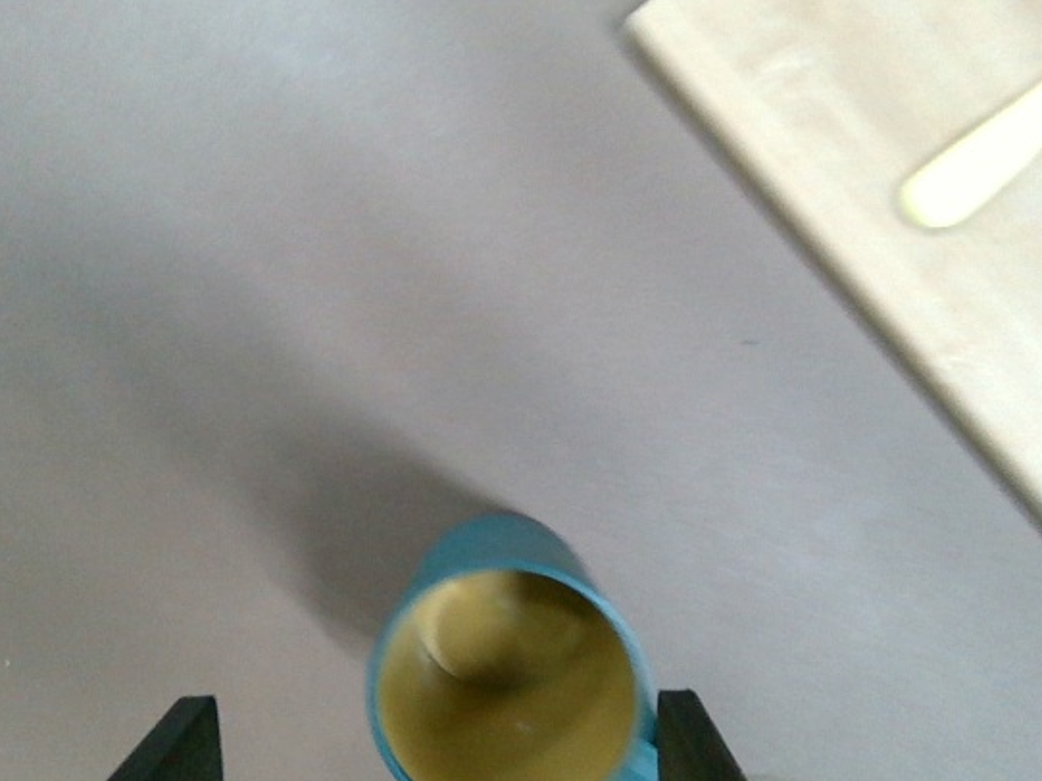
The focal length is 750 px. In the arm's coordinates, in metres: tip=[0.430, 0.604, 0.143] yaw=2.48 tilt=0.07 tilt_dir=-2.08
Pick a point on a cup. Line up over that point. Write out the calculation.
Cup: pixel (510, 697)
Spot straight below the gripper: (465, 561)
Error right in the picture ~ 0.017 m
Error up in the picture ~ -0.051 m
Picture right, in the arm's axes = (cos(yaw), sin(yaw)) = (cos(2.48), sin(2.48)) = (-0.789, 0.614)
Picture up, in the arm's axes = (-sin(yaw), cos(yaw)) = (-0.614, -0.789)
Move = error right * picture right + error up * picture up = 0.017 * (-0.789, 0.614) + (-0.051) * (-0.614, -0.789) = (0.018, 0.051) m
New position = tip + move = (0.430, 0.604) + (0.018, 0.051) = (0.448, 0.655) m
Length of the move = sqrt(0.018**2 + 0.051**2) = 0.054 m
Already lined up (within 0.02 m)? 0.054 >= 0.02, so no
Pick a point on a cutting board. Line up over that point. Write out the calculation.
Cutting board: pixel (835, 77)
Spot straight below the gripper: (465, 561)
Error right in the picture ~ 0.145 m
Error up in the picture ~ 0.188 m
Picture right, in the arm's axes = (cos(yaw), sin(yaw)) = (cos(2.48), sin(2.48)) = (-0.789, 0.614)
Picture up, in the arm's axes = (-sin(yaw), cos(yaw)) = (-0.614, -0.789)
Move = error right * picture right + error up * picture up = 0.145 * (-0.789, 0.614) + 0.188 * (-0.614, -0.789) = (-0.230, -0.059) m
New position = tip + move = (0.430, 0.604) + (-0.230, -0.059) = (0.200, 0.545) m
Length of the move = sqrt((-0.230)**2 + (-0.059)**2) = 0.237 m
Already lined up (within 0.02 m)? 0.237 >= 0.02, so no
